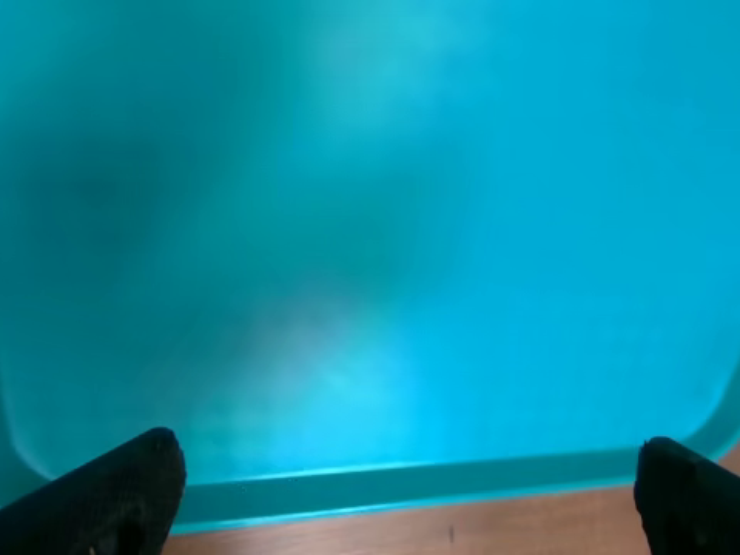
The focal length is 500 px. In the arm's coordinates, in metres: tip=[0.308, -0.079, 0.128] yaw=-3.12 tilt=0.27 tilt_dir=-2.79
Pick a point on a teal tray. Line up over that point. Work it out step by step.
Teal tray: at (401, 241)
Where the gripper would land: (332, 247)
Gap right in the image: about 0.030 m
Gap up in the image: about 0.000 m
Image right, in the arm's axes = (cos(yaw), sin(yaw)) = (cos(-3.12), sin(-3.12)) = (-1.000, -0.022)
Image up, in the arm's axes = (-sin(yaw), cos(yaw)) = (0.022, -1.000)
Move = gap right * image right + gap up * image up = 0.030 * (-1.000, -0.022) + 0.000 * (0.022, -1.000) = (-0.030, -0.001) m
Target = tip + move = (0.308, -0.079) + (-0.030, -0.001) = (0.278, -0.080) m
Distance to move = sqrt((-0.030)^2 + (-0.001)^2) = 0.030 m
Lined up already (within 0.02 m)? 0.030 >= 0.02, so no
